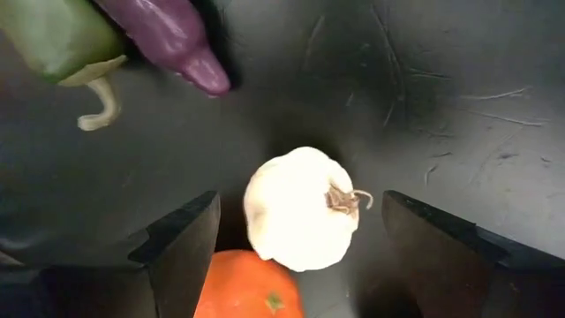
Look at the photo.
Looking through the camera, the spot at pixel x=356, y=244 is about 15 cm away.
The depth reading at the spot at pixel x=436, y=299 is 8 cm.
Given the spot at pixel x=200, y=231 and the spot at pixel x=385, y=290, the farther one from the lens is the spot at pixel x=385, y=290.
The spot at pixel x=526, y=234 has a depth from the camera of 13 cm.
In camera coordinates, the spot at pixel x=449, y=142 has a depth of 12 cm.
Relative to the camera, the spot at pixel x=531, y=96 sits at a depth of 11 cm.
